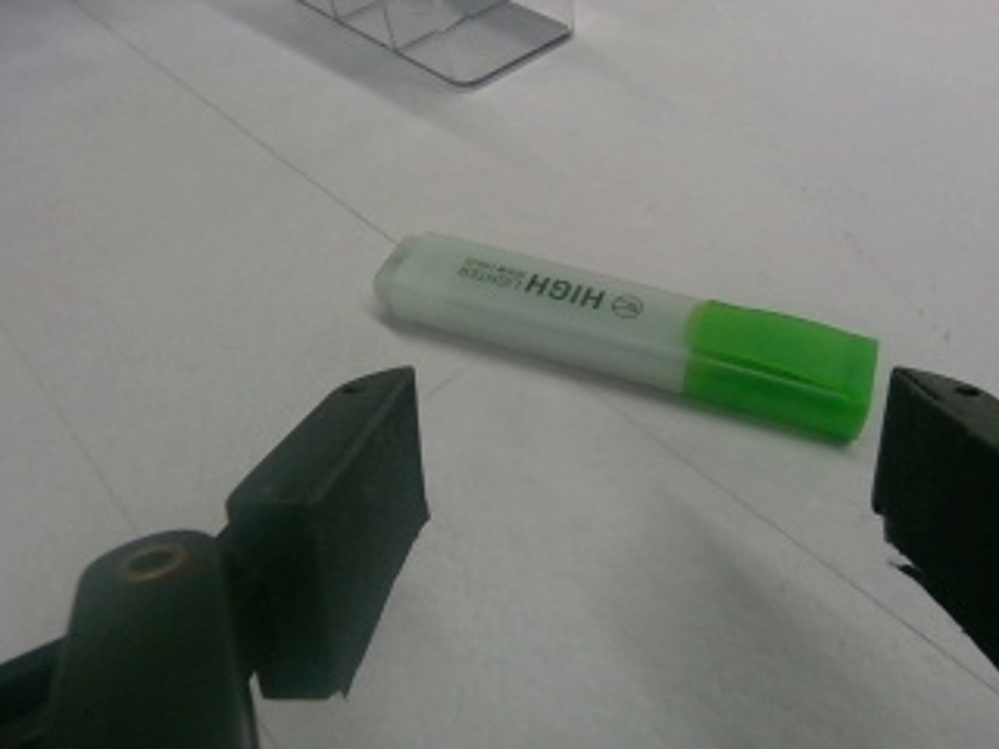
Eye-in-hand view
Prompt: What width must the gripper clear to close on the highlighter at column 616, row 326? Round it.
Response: Around 1 inch.

